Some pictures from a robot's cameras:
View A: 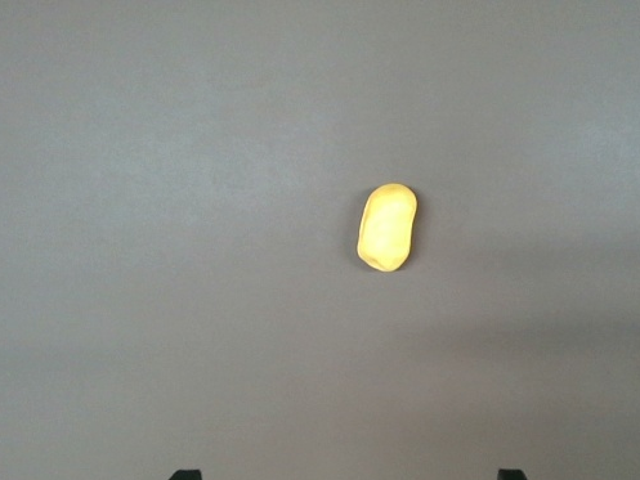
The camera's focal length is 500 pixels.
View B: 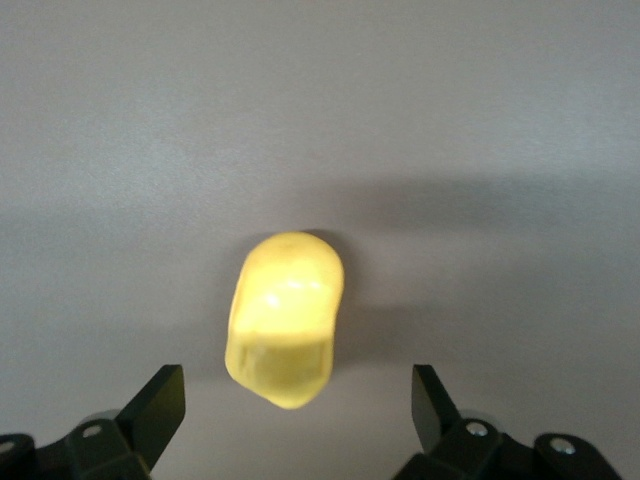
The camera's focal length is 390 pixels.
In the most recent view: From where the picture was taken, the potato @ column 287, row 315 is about 185 millimeters away.
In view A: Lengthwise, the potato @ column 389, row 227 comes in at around 95 millimeters.
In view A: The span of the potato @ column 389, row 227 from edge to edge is 58 millimeters.
